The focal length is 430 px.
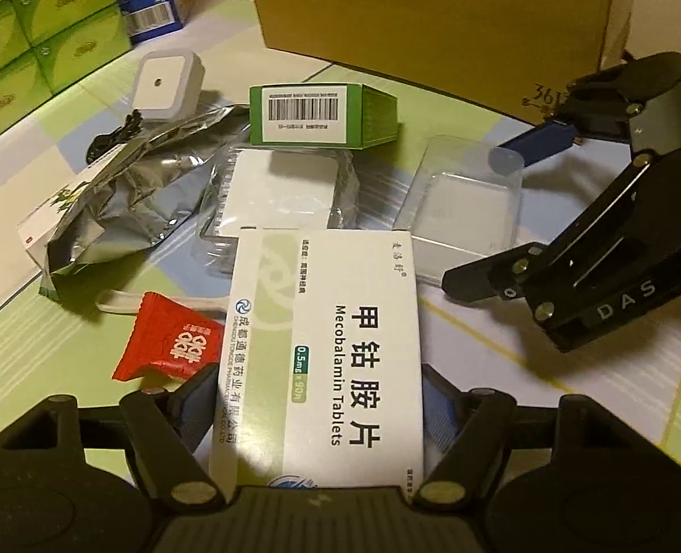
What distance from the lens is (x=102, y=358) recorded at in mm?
198

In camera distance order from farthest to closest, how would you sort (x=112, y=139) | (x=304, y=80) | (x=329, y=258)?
1. (x=304, y=80)
2. (x=112, y=139)
3. (x=329, y=258)

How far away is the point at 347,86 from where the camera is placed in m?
0.173

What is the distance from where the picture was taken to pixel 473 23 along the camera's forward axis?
24.6 cm

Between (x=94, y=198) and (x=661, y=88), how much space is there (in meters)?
0.292

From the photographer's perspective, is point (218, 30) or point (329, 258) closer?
point (329, 258)

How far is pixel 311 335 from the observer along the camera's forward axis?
14.4cm

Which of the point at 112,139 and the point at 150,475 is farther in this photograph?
the point at 112,139

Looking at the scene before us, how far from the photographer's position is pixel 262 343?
14.2cm

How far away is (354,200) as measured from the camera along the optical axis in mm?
220

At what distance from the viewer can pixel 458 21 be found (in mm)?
252

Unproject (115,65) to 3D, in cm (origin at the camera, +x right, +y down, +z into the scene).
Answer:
(-29.1, -27.5, 45.0)

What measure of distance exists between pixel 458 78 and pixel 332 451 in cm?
28.1

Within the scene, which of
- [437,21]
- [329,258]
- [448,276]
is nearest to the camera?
[329,258]

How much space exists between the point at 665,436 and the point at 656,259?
10.2 cm

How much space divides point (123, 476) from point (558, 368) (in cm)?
19.6

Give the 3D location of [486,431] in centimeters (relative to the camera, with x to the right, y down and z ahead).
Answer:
(3.1, 3.2, 8.2)

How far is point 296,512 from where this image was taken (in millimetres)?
57

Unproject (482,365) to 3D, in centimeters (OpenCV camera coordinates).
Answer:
(6.2, 3.9, 17.6)

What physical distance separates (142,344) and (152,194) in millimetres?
100

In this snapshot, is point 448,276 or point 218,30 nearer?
point 448,276

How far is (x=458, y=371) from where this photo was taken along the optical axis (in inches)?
6.95

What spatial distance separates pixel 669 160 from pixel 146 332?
22.5 centimetres
